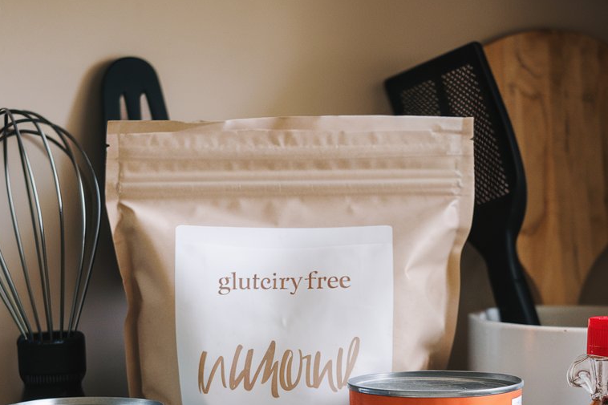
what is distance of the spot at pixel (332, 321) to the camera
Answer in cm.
74.4cm.

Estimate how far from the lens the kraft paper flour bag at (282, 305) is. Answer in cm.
74.3cm.

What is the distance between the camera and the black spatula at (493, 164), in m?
0.815m.

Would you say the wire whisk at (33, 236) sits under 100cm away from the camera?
Yes.

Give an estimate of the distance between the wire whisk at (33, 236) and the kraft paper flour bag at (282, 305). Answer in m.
0.144m.

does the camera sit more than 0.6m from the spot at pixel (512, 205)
Yes.

